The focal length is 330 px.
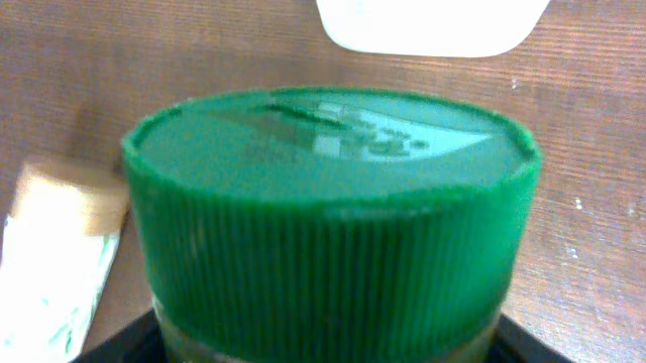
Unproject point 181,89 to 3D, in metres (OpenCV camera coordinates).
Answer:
(-0.081, -0.054, 0.191)

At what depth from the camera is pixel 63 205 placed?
0.148 meters

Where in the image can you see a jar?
[328,232]

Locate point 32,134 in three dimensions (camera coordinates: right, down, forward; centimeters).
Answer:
(-18.9, -3.0, 21.4)

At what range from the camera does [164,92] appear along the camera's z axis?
0.635 ft

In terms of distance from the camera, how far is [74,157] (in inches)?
8.04

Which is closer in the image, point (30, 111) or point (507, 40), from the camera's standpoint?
point (507, 40)

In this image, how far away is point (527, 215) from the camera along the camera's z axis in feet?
0.477

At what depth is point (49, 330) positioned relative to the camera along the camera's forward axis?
15.8 cm

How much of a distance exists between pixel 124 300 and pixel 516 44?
9.73 inches

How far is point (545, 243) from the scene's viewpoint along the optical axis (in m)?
0.143

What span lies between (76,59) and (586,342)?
1.040 ft

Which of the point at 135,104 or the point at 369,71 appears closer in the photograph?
the point at 369,71

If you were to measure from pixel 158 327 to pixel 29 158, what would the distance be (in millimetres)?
216

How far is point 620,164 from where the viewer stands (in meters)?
0.139

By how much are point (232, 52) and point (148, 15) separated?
0.066m

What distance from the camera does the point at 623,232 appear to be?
0.137m

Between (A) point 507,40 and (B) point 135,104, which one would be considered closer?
(A) point 507,40
